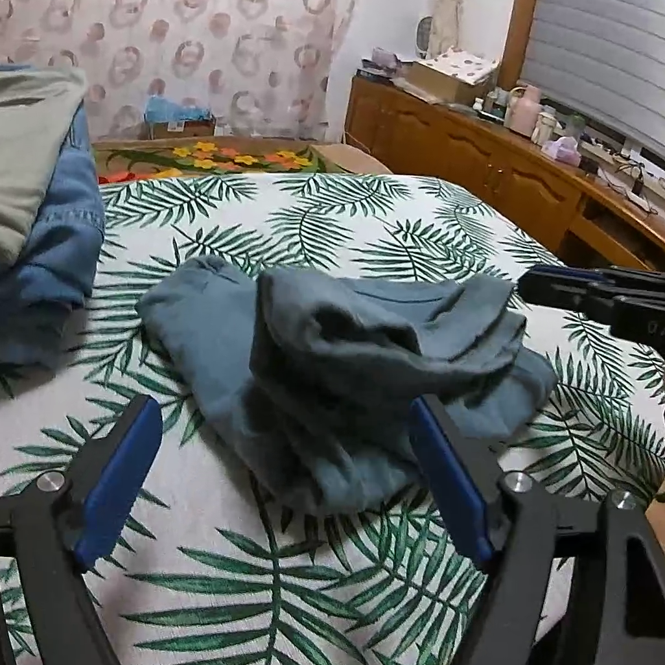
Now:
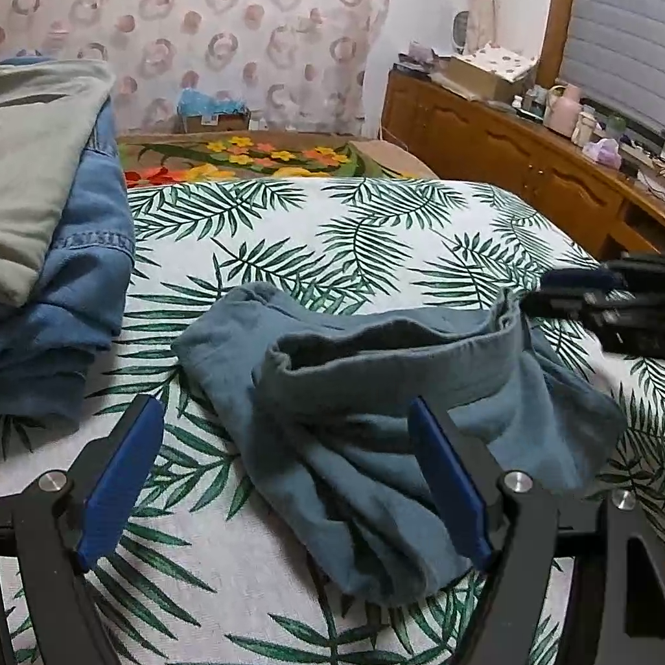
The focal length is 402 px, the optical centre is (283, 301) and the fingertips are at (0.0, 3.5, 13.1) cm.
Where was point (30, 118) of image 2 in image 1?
[15, 118]
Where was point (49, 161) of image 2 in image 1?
[33, 152]
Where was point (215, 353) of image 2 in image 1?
[170, 310]
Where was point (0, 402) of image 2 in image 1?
out of view
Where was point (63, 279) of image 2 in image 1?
[46, 245]
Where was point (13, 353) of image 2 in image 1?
[3, 305]
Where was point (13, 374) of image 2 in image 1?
[2, 324]
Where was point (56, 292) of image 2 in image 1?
[40, 255]
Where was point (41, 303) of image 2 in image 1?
[27, 264]
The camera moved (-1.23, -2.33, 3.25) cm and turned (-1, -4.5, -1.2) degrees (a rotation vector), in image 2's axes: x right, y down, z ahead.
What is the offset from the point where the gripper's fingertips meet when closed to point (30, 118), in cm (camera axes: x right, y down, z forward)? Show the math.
In image 1: (15, 118)
Lens distortion: too large to triangulate
Depth by eye ≈ 18.1 cm
Right of the camera ≈ -14.7 cm
Down from the camera ≈ -10.6 cm
From the fingertips = (right, down, depth) − fingertips = (-14.7, -10.6, 18.1) − (0.0, 3.5, 13.1) = (-14.7, -14.1, 5.0) cm
Between the fingers? no
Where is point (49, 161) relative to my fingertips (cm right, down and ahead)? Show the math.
In image 1: (33, 152)
Lens distortion: too large to triangulate
Depth by eye ≈ 15.3 cm
Right of the camera ≈ -10.7 cm
Down from the camera ≈ -6.4 cm
From the fingertips = (right, down, depth) − fingertips = (-10.7, -6.4, 15.3) − (0.0, 3.5, 13.1) = (-10.7, -9.9, 2.2) cm
Between the fingers? no
